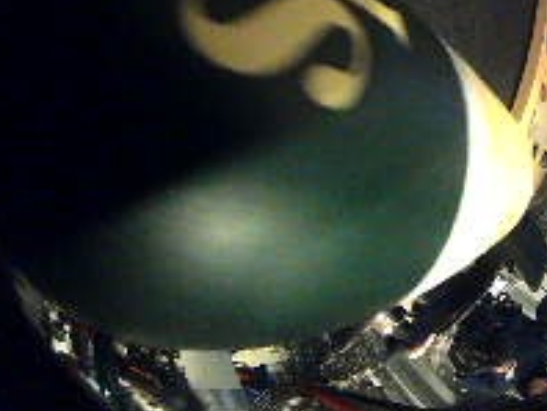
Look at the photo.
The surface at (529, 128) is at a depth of 7 in.
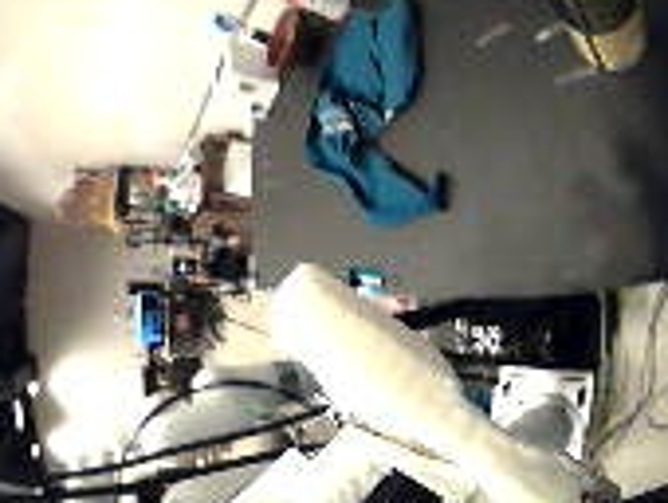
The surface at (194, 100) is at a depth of 51 in.
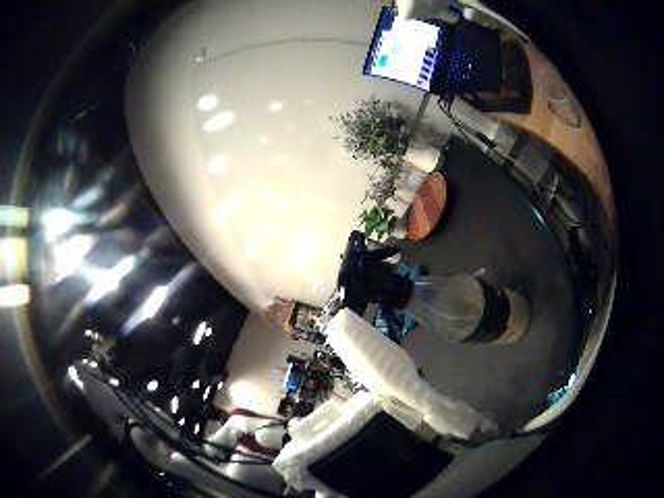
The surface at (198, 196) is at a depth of 50 in.
